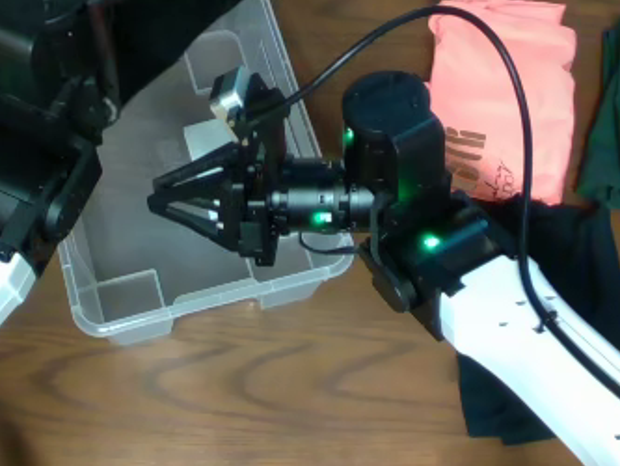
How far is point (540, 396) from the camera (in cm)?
50.3
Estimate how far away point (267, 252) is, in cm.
62.9
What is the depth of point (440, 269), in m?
0.56
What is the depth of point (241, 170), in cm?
63.0
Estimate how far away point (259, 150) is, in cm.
64.9
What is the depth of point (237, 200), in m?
0.63
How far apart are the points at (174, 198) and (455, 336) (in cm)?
23.3
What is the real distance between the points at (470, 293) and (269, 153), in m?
0.19
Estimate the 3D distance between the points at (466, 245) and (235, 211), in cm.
16.8
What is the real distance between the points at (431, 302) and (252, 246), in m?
0.14
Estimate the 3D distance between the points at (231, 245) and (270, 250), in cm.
4.1
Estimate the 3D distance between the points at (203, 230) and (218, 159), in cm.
5.6
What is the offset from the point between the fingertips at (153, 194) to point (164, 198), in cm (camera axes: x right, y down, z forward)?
1.0, 0.4, -1.7
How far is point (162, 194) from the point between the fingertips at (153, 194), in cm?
2.1
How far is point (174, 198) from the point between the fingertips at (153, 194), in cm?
2.7
